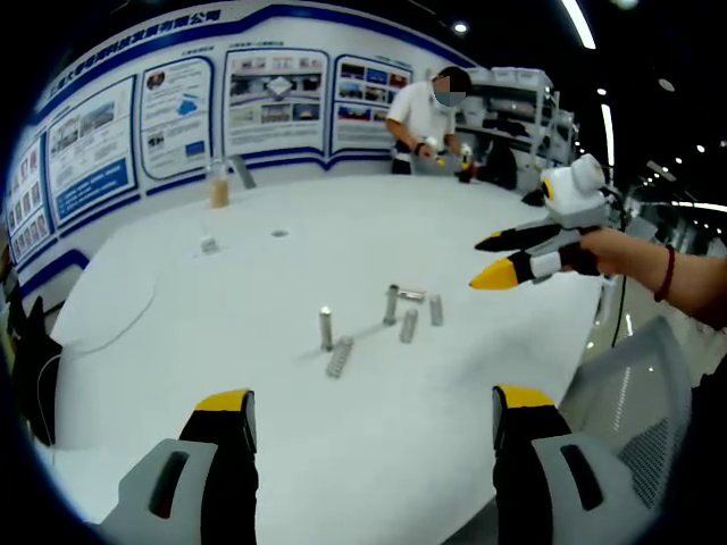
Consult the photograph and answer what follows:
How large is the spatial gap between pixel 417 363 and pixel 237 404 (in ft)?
0.730

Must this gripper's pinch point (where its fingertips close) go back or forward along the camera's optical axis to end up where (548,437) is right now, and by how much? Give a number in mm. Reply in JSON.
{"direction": "back", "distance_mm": 62}

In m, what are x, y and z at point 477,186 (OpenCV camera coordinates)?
(0.695, -0.588, 1.361)

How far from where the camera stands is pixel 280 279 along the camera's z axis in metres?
0.385

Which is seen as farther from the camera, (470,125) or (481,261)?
(470,125)

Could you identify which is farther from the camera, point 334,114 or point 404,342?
point 334,114

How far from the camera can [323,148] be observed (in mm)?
2081

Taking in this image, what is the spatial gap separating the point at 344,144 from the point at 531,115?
9.373 ft

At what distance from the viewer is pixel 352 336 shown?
0.294 metres

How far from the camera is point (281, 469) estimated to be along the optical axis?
5.90 inches

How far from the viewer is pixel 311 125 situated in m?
1.879

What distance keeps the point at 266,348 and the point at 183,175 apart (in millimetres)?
2116

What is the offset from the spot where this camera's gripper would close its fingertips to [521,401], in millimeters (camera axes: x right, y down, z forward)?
(64, -4, -35)

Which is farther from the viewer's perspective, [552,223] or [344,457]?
[552,223]

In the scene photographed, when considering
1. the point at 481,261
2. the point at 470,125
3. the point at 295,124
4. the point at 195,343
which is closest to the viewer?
the point at 195,343

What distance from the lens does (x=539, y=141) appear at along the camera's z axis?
1455 millimetres

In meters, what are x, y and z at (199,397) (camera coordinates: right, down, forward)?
(-0.186, 0.131, 0.191)

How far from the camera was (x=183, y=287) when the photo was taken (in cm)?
34.0

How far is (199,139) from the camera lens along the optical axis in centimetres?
137.7

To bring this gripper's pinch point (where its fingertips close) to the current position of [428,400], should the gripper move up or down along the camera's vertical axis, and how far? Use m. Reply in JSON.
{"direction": "down", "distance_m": 0.069}

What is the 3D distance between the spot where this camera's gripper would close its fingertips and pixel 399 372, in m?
0.147

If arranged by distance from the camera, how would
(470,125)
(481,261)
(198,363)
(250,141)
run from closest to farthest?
(198,363) → (481,261) → (250,141) → (470,125)

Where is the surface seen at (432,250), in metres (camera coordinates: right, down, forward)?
(0.136, -0.060, 0.510)

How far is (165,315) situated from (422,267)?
1.523 ft

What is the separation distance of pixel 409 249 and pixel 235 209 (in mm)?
587

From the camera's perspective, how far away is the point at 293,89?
157.1cm

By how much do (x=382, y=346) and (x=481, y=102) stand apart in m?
3.080
